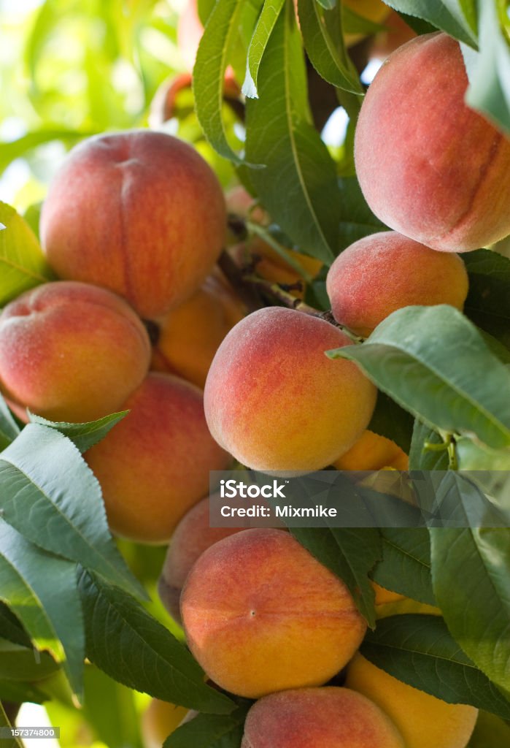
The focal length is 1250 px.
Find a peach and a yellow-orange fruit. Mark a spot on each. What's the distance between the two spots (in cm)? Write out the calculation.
Peach: at (136, 218), depth ≈ 53.7 cm
Yellow-orange fruit: at (267, 614), depth ≈ 45.2 cm
Difference across the image ≈ 16.3 cm
Depth difference = 53.7 − 45.2 = 8.5 cm
Total distance = √(difference across the image² + depth difference²) = √(16.3² + 8.5²) = 18.4 cm
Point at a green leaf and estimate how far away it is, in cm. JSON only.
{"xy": [144, 649], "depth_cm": 44.5}
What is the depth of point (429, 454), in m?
0.413
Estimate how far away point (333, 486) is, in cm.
47.1
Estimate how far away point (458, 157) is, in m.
0.410
